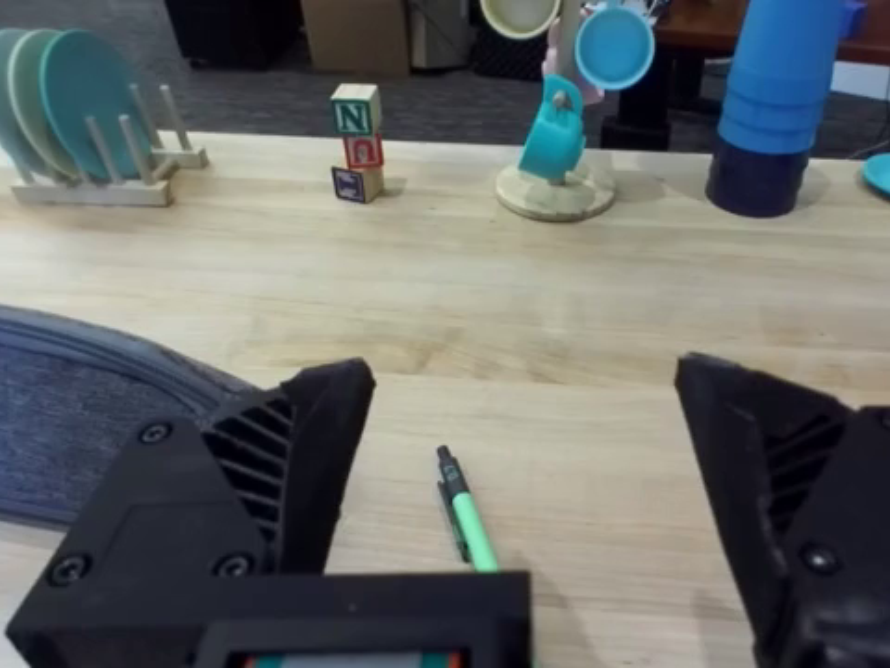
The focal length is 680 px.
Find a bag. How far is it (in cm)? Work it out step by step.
Pixel: (47, 412)
Endpoints: (55, 523), (88, 323)
Size in pixels = sqrt((88 - 55)^2 + (523 - 323)^2) = 203 px
True size: about 9.5 cm
Depth = focal length * true size / size in pixels = 680 * 9.5 / 203 = 31.8 cm
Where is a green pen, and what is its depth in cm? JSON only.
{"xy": [462, 514], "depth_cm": 32.2}
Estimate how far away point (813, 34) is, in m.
0.460
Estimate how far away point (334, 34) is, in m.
3.108
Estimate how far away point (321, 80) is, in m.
3.145
